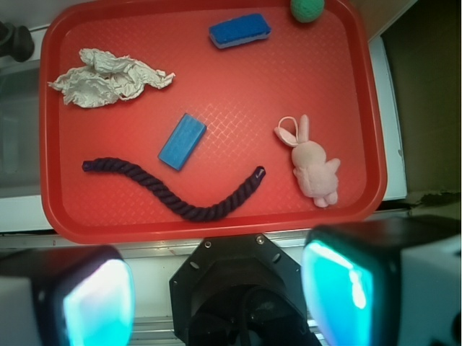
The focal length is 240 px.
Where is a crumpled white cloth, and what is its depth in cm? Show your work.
Position in the image: (109, 76)
Endpoints: (106, 105), (117, 57)
Size in the image = sqrt((117 - 106)^2 + (105 - 57)^2) = 49 px
Real size ≈ 5.8 cm
Distance = focal length * real size / size in the image = 240 * 5.8 / 49 = 28.4 cm
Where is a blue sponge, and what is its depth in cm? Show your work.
Position in the image: (240, 29)
Endpoints: (210, 38), (267, 24)
Size in the image = sqrt((267 - 210)^2 + (38 - 24)^2) = 59 px
Real size ≈ 7.3 cm
Distance = focal length * real size / size in the image = 240 * 7.3 / 59 = 29.7 cm
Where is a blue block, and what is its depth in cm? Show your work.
Position in the image: (182, 141)
Endpoints: (168, 164), (197, 119)
Size in the image = sqrt((197 - 168)^2 + (164 - 119)^2) = 54 px
Real size ≈ 6.2 cm
Distance = focal length * real size / size in the image = 240 * 6.2 / 54 = 27.6 cm
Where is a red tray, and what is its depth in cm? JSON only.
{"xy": [216, 184], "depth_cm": 28.4}
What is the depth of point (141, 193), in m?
0.281
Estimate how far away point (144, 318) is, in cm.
27.4
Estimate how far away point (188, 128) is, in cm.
27.5
